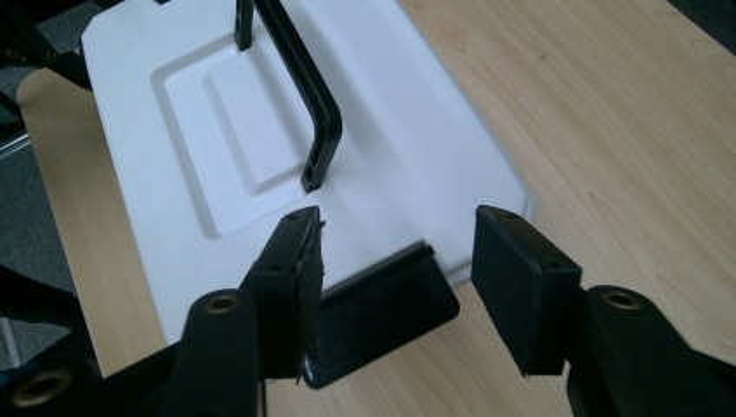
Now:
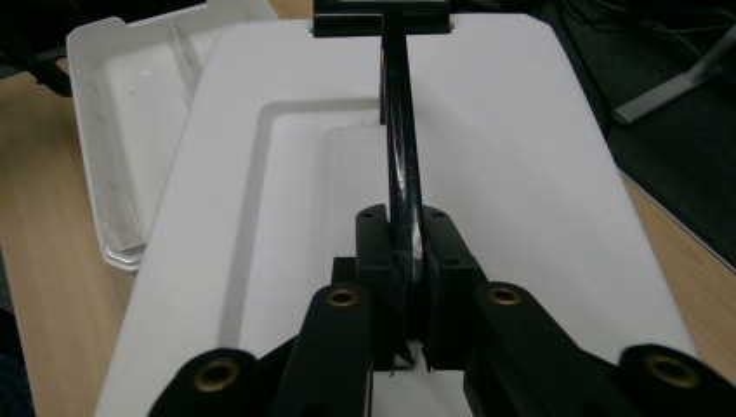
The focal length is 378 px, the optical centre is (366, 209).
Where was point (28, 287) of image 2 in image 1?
[102, 327]
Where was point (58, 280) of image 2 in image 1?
[131, 319]
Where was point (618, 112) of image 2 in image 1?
out of view
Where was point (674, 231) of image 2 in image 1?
out of view
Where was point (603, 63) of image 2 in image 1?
out of view
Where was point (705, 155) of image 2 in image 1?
out of view
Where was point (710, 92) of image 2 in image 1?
out of view
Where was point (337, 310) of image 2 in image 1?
on the gripper
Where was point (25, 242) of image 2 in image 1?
[91, 271]
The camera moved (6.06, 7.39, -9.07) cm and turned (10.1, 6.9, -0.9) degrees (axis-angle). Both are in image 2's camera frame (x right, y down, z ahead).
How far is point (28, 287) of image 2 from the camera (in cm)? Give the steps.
In image 1: (102, 327)
Lens distortion: small
With the camera's turn undone = (102, 327) rotated by (-10.1, -6.9, 0.9) degrees = (-1, 417)
Shift in y = 417 − 287 = 130 px
Pixels from centre = 417 − 209 = 208 px
Depth = (focal length × move down − pixels from centre × move ahead) / shift = (378 × 7.39 − 208 × (-9.07)) / 130 = (2793.42 − (-1886.56)) / 130 = 4679.98 / 130 = 36.0 cm
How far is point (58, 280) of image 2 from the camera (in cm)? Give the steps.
In image 1: (131, 319)
Lens distortion: small
With the camera's turn undone = (131, 319) rotated by (-10.1, -6.9, 0.9) degrees = (38, 406)
Shift in y = 406 − 280 = 126 px
Pixels from centre = 406 − 209 = 197 px
Depth = (focal length × move down − pixels from centre × move ahead) / shift = (378 × 7.39 − 197 × (-9.07)) / 126 = (2793.42 − (-1786.79)) / 126 = 4580.21 / 126 = 36.4 cm
